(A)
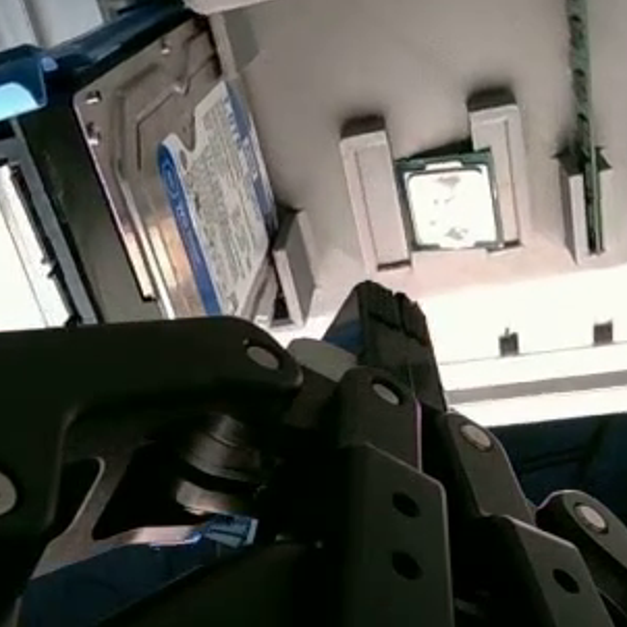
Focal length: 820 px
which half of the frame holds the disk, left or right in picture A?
left
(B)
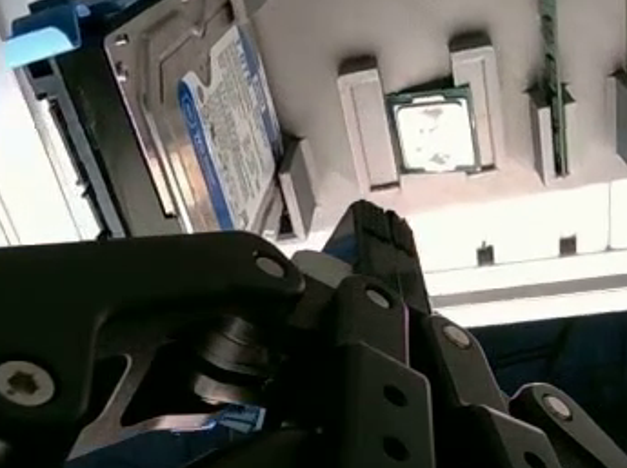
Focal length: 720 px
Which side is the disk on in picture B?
left
